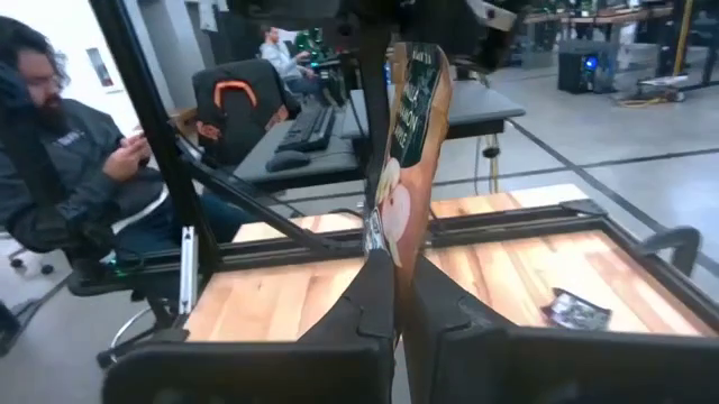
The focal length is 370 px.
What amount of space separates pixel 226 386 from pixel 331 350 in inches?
0.44

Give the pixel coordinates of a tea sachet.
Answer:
(410, 146)

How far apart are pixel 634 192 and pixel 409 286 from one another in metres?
2.877

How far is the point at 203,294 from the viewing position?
0.652 meters

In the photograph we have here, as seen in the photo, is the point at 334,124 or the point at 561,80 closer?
the point at 334,124

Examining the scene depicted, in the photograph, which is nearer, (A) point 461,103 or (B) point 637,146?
(A) point 461,103

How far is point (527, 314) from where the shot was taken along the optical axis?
1.641ft

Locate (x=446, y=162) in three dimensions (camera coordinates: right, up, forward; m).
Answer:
(0.784, 0.369, 3.160)

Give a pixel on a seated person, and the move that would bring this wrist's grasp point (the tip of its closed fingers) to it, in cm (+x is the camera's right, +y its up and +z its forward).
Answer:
(66, 146), offset (-95.2, 20.8, 106.4)

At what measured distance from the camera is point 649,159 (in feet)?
8.816

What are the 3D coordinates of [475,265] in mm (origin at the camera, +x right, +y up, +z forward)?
(201, -102, 612)

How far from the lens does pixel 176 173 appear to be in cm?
60.8

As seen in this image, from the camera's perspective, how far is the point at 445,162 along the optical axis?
3.165 m

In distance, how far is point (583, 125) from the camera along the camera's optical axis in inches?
139.21

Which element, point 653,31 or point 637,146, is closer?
point 637,146

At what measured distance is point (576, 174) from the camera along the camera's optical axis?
2.673 m

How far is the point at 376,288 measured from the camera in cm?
7.7

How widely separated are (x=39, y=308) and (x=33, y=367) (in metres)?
0.569

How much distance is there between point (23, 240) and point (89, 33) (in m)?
4.830
